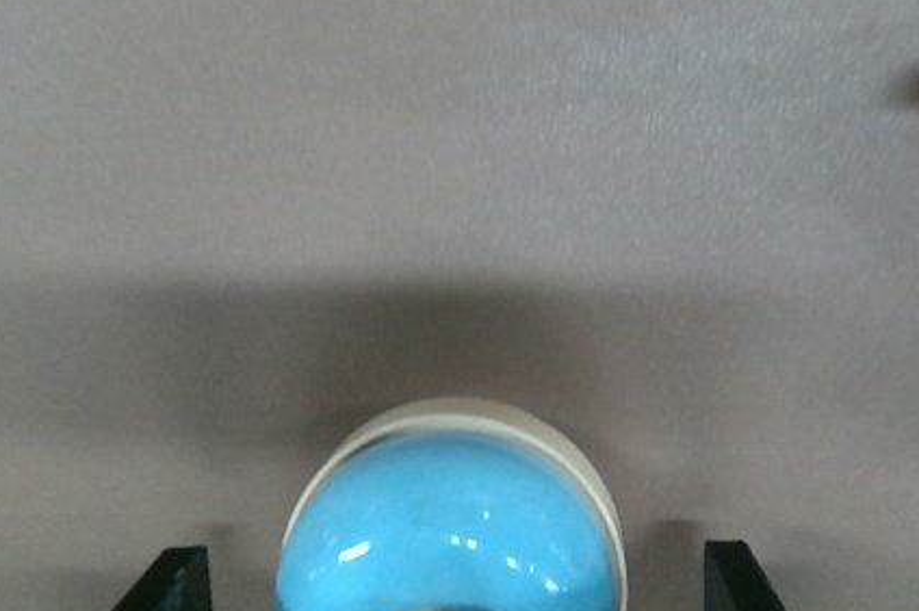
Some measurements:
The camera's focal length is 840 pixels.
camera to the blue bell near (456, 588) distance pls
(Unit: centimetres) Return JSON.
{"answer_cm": 12.7}
